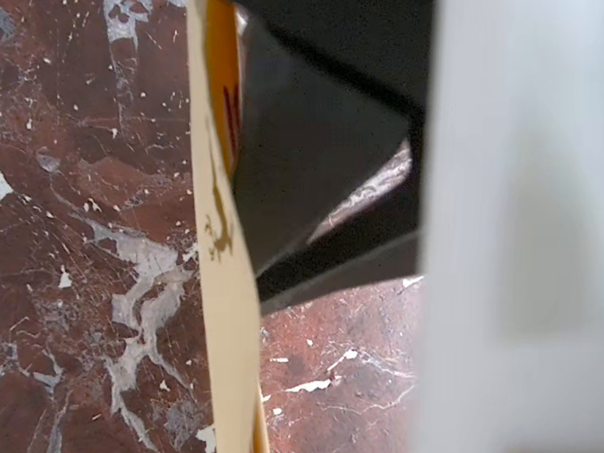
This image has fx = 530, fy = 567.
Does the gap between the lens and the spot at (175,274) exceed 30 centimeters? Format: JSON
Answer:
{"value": false}
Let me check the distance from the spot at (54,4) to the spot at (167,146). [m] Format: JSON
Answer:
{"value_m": 0.086}
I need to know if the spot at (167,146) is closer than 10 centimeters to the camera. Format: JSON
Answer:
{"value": false}
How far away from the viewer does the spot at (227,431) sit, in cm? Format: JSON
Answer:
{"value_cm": 8.5}
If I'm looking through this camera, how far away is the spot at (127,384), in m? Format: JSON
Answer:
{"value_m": 0.212}
